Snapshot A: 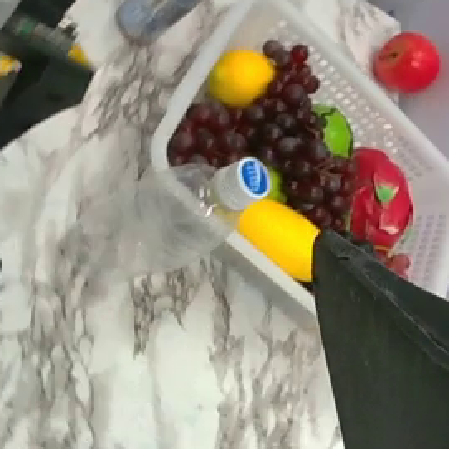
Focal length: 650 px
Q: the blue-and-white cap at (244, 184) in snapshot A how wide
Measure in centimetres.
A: ~3.9 centimetres
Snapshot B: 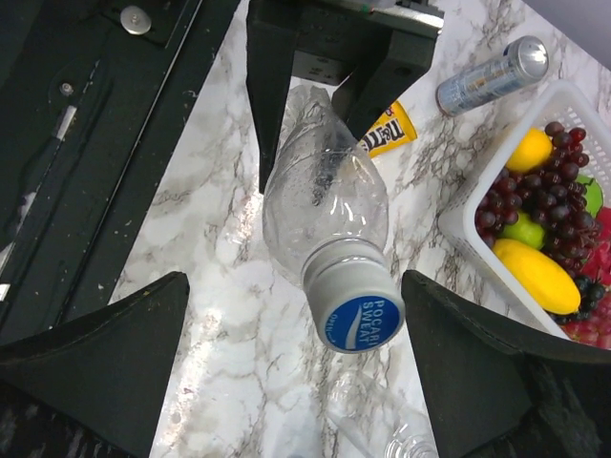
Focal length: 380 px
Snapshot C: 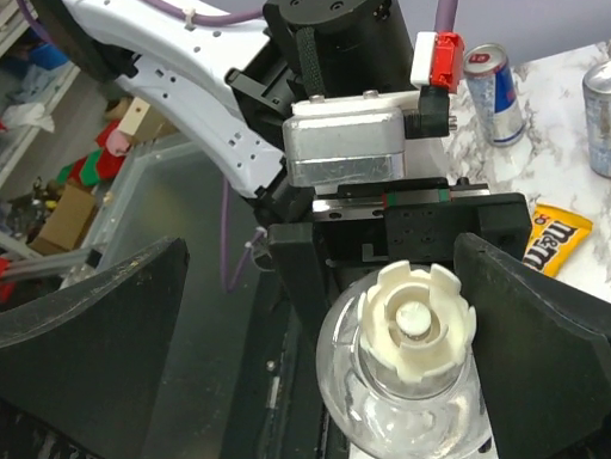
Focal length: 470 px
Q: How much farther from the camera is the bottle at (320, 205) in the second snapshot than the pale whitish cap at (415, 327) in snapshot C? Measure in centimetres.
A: 3.8 centimetres
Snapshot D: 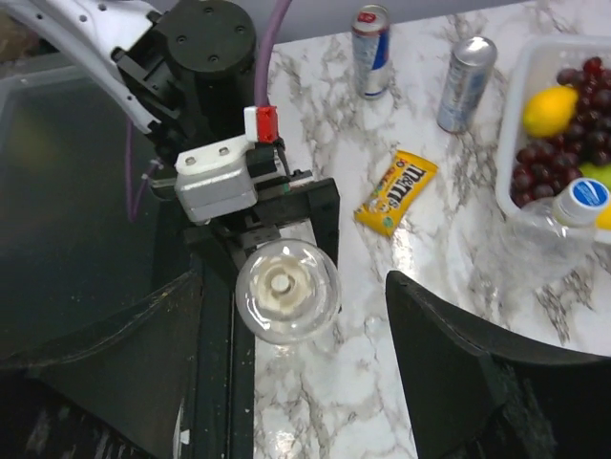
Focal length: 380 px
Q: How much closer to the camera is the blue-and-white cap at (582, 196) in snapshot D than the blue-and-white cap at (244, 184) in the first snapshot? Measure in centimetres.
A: 14.2 centimetres
